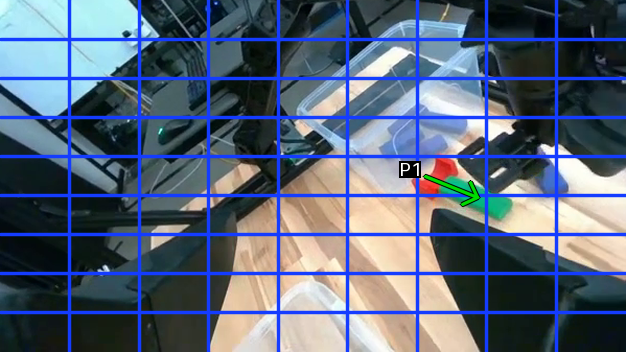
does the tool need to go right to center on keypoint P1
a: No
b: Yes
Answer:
b
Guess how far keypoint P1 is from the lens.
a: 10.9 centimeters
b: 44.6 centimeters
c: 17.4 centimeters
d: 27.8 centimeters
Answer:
b
